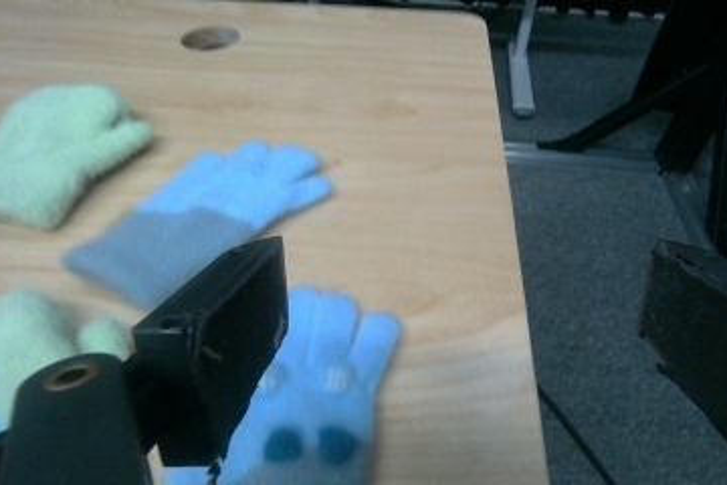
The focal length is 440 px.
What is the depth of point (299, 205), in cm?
24.5
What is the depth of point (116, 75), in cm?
34.3
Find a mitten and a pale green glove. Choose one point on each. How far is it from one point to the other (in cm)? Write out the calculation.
Mitten: pixel (231, 192), depth ≈ 24.1 cm
Pale green glove: pixel (67, 136), depth ≈ 25.6 cm
Difference across the image ≈ 10.9 cm
Depth difference = 25.6 − 24.1 = 1.5 cm
Distance = √(difference across the image² + depth difference²) = √(10.9² + 1.5²) = 11.0 cm
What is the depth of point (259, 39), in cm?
39.2
